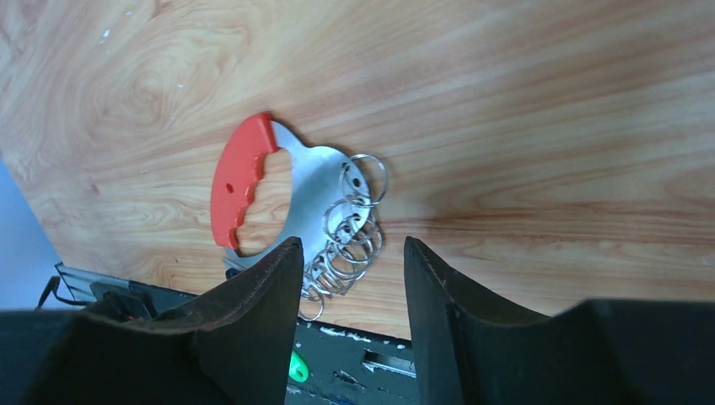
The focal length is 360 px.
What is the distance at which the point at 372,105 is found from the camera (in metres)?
0.143

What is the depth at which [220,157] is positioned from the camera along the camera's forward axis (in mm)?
206

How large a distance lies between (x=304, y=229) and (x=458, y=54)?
0.380ft

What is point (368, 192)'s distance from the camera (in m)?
0.159

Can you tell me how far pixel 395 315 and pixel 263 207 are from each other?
0.097m

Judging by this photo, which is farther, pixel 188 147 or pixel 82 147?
pixel 82 147

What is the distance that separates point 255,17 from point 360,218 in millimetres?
101

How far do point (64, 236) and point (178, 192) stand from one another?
410 millimetres

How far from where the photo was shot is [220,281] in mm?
288

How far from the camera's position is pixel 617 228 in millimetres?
110

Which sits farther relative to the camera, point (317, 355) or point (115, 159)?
point (115, 159)

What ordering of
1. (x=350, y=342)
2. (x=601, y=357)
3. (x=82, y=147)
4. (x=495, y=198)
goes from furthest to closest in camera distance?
1. (x=82, y=147)
2. (x=350, y=342)
3. (x=495, y=198)
4. (x=601, y=357)

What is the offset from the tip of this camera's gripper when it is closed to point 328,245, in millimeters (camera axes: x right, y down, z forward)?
(-7, 5, 35)

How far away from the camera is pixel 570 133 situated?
108 mm

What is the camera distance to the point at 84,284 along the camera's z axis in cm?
56.7

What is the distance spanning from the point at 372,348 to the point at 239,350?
0.495 feet

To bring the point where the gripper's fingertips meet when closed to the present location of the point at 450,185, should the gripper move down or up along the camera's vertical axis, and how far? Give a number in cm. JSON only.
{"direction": "up", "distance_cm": 2.4}

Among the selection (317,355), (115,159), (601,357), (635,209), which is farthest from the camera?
(115,159)

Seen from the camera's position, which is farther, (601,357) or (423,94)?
(423,94)

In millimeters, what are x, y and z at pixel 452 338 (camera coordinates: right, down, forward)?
(19, 27, 70)

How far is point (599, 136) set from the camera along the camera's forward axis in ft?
0.341

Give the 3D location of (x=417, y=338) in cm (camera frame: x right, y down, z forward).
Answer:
(2.0, 4.3, 11.1)

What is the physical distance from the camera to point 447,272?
0.101m

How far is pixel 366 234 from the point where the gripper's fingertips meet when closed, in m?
0.025

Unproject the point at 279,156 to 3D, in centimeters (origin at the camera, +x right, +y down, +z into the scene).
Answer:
(-3.8, -2.3, 18.7)

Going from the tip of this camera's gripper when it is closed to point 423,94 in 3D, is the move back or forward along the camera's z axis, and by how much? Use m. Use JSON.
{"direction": "back", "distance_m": 0.020}

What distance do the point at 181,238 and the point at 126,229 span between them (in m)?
0.113
